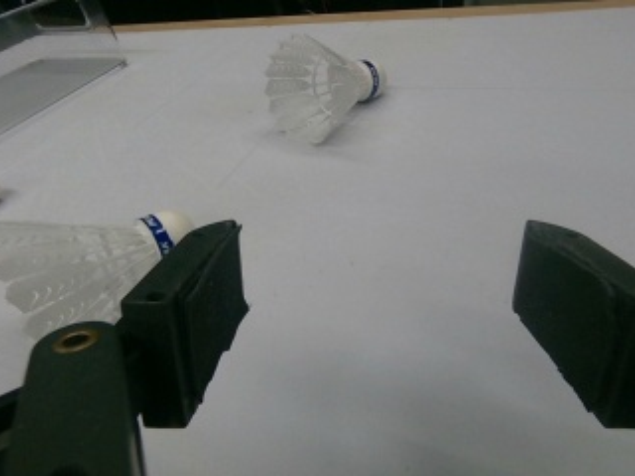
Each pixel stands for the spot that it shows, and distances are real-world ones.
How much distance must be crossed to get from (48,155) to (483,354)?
12.81 inches

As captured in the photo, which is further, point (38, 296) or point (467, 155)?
point (467, 155)

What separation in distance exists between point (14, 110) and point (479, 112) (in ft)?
1.33

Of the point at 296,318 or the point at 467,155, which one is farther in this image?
the point at 467,155

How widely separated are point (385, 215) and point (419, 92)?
0.13m

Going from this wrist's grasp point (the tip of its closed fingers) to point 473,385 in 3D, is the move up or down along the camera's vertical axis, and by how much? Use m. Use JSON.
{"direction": "down", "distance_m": 0.041}

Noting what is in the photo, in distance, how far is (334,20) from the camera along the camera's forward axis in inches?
17.82

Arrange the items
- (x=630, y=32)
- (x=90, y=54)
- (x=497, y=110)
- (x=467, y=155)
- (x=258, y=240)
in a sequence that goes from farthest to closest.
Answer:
1. (x=90, y=54)
2. (x=630, y=32)
3. (x=497, y=110)
4. (x=467, y=155)
5. (x=258, y=240)

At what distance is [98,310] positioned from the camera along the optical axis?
6.63 inches

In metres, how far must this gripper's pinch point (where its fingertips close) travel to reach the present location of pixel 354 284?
0.07

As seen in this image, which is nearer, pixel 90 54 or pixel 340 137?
pixel 340 137

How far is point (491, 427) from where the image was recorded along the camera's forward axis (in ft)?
0.41

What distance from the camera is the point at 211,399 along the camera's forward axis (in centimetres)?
15.1

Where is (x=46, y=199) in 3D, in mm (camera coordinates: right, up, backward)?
(-168, 24, -277)

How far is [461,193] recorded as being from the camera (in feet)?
0.68

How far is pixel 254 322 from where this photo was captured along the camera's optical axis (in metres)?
0.17

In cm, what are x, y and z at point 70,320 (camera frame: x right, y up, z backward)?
(-8.8, -2.9, -15.9)

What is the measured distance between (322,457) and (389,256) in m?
0.09

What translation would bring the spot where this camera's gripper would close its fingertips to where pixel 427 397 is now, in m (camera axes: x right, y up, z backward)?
(0.019, -0.045, -0.025)

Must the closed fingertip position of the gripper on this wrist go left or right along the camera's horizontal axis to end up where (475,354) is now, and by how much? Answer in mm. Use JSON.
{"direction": "right", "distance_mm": 38}

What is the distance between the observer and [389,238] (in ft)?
0.64

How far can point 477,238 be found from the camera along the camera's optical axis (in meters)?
0.18

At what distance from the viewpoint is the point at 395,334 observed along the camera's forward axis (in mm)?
156

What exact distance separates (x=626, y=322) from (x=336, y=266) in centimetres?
12.9

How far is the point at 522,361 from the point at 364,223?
9.4 centimetres

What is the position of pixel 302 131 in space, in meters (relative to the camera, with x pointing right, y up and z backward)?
(-0.009, 0.068, -0.277)

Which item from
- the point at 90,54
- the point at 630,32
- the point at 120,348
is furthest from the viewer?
the point at 90,54
